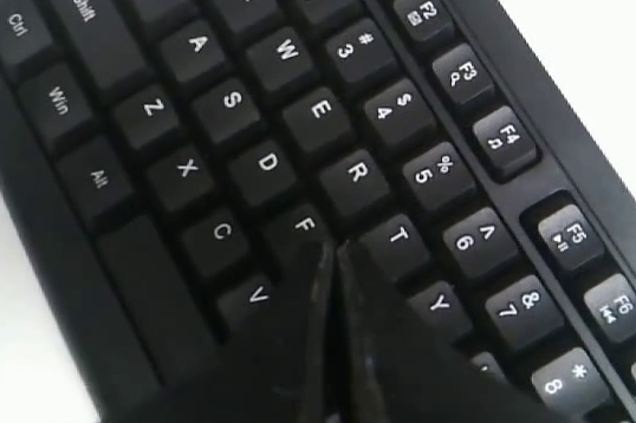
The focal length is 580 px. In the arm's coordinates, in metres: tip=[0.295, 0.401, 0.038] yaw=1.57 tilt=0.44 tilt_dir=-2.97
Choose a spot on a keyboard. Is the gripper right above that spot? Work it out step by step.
Keyboard: at (237, 78)
Spot straight below the gripper: (339, 295)
Gap right in the picture ≈ -0.029 m
Gap up in the picture ≈ 0.055 m
Picture right, in the arm's axes = (cos(yaw), sin(yaw)) = (cos(1.57), sin(1.57)) = (0.001, 1.000)
Picture up, in the arm's axes = (-sin(yaw), cos(yaw)) = (-1.000, 0.001)
Move = gap right * picture right + gap up * picture up = -0.029 * (0.001, 1.000) + 0.055 * (-1.000, 0.001) = (-0.055, -0.029) m
Goal = tip + move = (0.295, 0.401) + (-0.055, -0.029) = (0.240, 0.372) m
Distance to move = sqrt((-0.055)^2 + (-0.029)^2) = 0.062 m
Lined up (within 0.02 m)? 0.062 >= 0.02, so no
